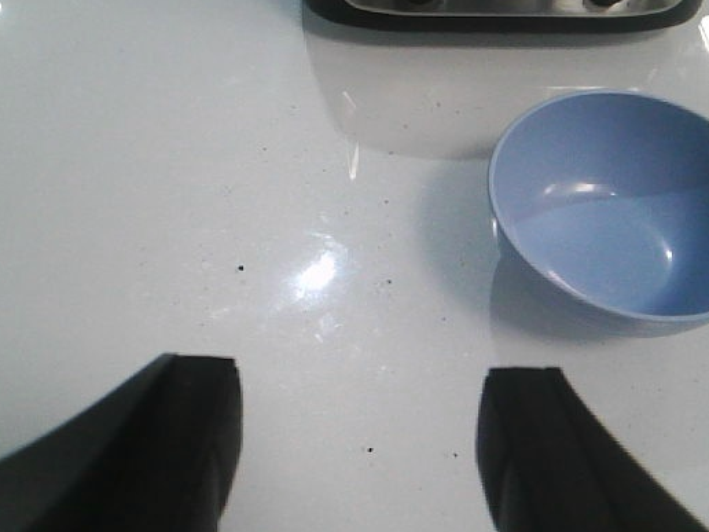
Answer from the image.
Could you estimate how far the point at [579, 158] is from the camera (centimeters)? I'd say 36.5 cm.
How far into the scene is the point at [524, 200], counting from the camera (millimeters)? Roughly 361 mm.
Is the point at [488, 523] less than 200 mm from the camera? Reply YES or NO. NO.
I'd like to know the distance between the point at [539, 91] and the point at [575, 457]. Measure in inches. I'd say 14.5 in.
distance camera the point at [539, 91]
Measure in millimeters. Looks like 422 mm.
